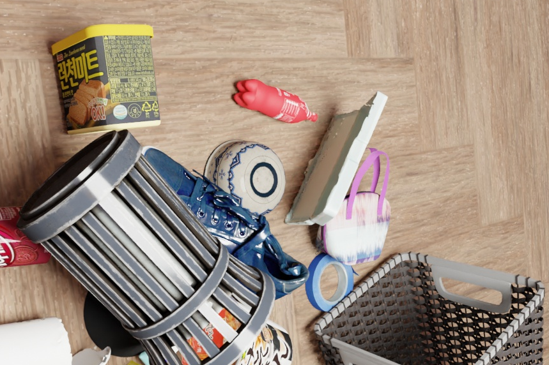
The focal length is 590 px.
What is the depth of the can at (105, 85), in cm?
63.9
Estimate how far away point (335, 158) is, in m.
0.819
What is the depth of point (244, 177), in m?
0.770
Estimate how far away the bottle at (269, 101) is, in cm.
83.5
